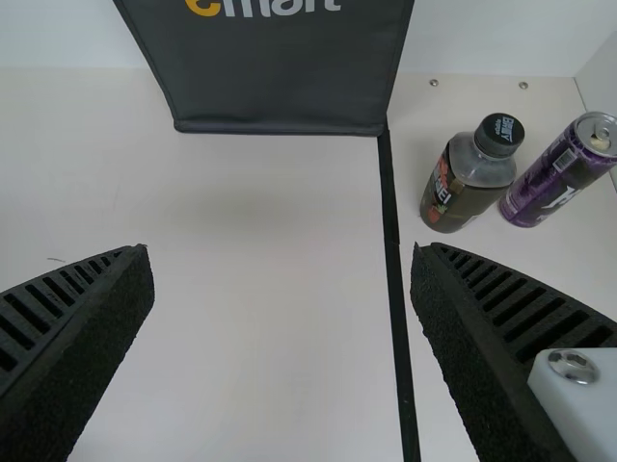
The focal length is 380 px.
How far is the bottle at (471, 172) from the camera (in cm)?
39.0
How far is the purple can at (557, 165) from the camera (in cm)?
38.7
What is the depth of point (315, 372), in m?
0.41
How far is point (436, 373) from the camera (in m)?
0.41
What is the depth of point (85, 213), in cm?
48.5
